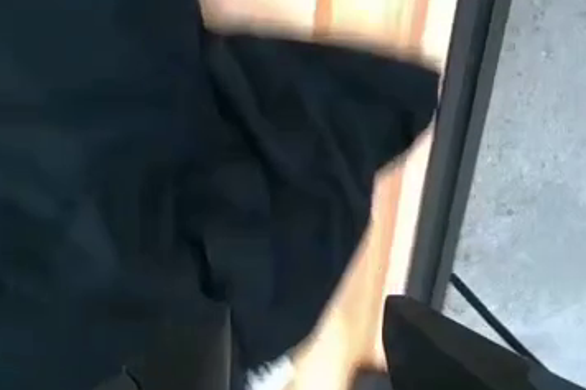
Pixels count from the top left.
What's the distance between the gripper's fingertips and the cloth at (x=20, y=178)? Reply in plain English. The fingertips are 0.167 meters from the cloth.
